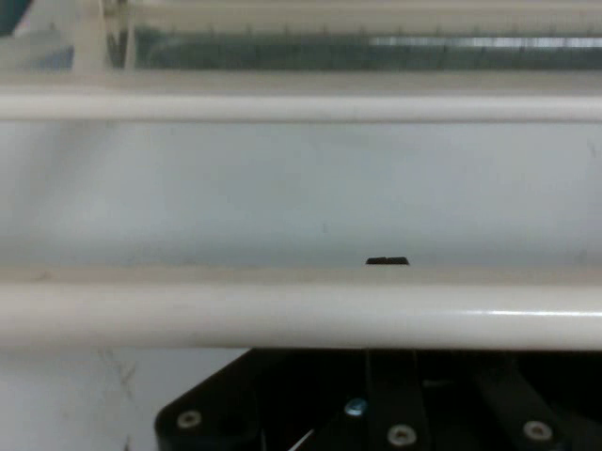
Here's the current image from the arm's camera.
How distant is the surface at (23,433) from the surface at (61,437)? Give it in cm. Round it. Answer: about 2 centimetres
The surface at (61,437) — depth? Give it in cm. Round it. Answer: about 28 centimetres
What's the range from the camera to the surface at (27,405)? Give it in cm. Round it. Answer: about 29 centimetres
Could you tell me how far apart the surface at (25,419) and the surface at (9,372) really are? Give it in cm. Round it. Answer: about 3 centimetres
How far is the surface at (67,433) from where the picture was taken? Give it in cm. Round it. Answer: about 28 centimetres
please estimate depth for the surface at (25,419)
Give it in cm. Round it. Answer: about 29 centimetres
